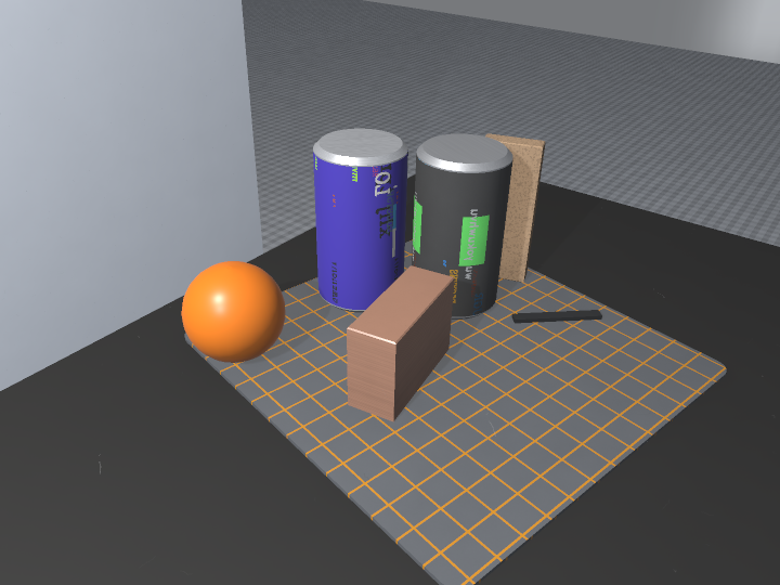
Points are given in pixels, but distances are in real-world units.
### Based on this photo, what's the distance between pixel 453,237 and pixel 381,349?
12 cm

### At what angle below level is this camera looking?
32°

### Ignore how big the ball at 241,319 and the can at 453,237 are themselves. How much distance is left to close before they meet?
10 cm

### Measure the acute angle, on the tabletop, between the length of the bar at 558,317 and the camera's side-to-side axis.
6°

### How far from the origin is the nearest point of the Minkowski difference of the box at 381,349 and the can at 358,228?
4 cm

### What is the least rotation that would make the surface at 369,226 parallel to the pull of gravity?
0°

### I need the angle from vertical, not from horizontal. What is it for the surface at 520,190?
0°

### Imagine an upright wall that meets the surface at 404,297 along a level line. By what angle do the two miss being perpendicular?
0°

